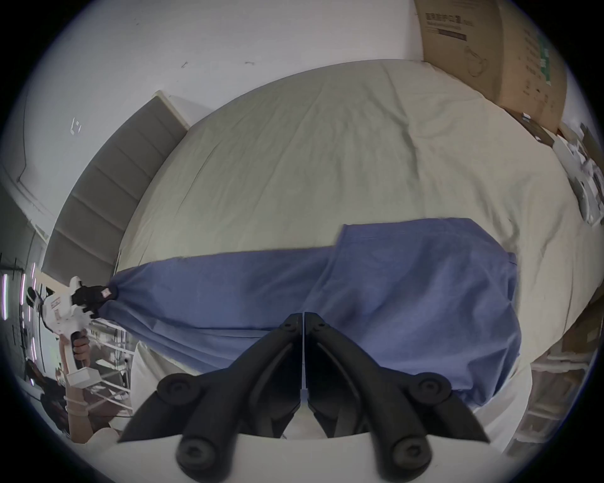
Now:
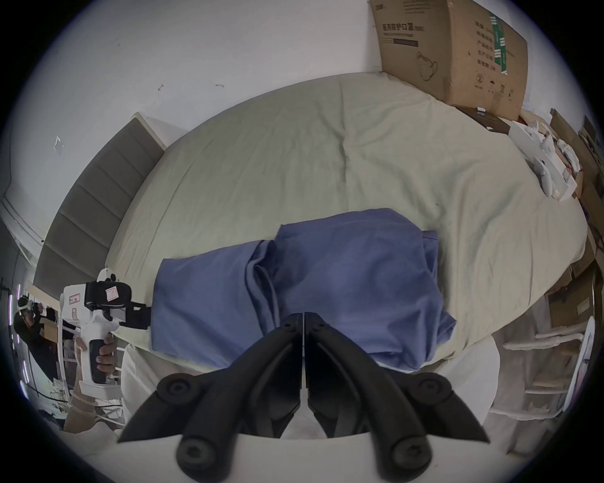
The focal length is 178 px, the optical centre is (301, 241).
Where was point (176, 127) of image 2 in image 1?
[201, 105]
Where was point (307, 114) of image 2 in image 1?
[355, 95]
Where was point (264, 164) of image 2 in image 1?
[311, 145]
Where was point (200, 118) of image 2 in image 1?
[228, 97]
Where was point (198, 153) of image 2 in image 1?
[227, 131]
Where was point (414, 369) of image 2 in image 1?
[476, 405]
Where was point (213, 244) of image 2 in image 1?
[248, 239]
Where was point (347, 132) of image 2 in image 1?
[408, 120]
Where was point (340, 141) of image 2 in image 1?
[403, 128]
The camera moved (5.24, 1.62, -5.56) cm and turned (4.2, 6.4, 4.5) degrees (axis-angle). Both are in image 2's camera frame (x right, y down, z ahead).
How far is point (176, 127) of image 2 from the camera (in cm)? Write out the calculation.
In image 1: (201, 105)
Lens distortion: too large to triangulate
Depth ~ 84.4 cm
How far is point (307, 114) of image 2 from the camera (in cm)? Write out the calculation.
In image 1: (355, 95)
Lens distortion: too large to triangulate
Depth ~ 43.9 cm
